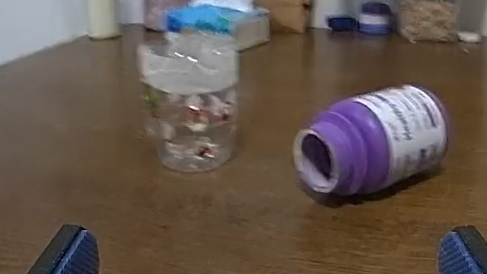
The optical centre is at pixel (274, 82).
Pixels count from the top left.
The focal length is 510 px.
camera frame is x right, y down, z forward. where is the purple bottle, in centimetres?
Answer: 7.4, 2.8, 30.4
